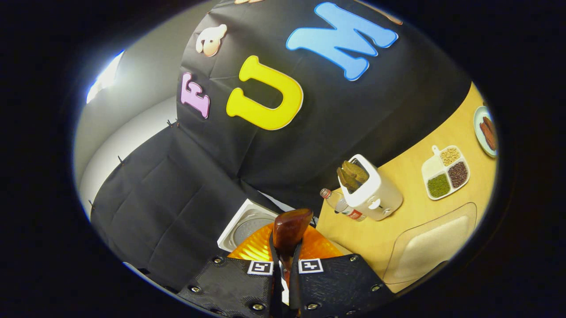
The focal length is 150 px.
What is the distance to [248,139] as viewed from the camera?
696 mm

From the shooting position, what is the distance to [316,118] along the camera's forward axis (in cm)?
50.2

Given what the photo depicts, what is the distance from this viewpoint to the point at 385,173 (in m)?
0.472

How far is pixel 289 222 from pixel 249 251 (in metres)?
0.039

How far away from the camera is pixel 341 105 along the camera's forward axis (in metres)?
0.427

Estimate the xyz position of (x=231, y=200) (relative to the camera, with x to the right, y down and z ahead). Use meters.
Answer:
(-0.380, 0.320, 0.940)

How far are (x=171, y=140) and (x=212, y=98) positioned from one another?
0.548 m

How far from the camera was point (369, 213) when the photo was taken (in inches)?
13.28

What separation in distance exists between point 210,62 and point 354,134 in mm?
811

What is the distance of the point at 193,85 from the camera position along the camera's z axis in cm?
59.2

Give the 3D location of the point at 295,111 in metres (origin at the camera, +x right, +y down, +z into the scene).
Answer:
(0.041, -0.216, 0.512)

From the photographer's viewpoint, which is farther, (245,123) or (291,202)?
(291,202)

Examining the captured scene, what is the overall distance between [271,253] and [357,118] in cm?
50.1

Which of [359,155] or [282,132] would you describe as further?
[282,132]

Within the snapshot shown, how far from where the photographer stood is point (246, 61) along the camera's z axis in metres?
0.426

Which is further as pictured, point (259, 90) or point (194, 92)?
point (194, 92)

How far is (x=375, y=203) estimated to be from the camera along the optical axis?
301 mm

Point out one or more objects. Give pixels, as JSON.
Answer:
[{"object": "white wall", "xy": [128, 145]}]
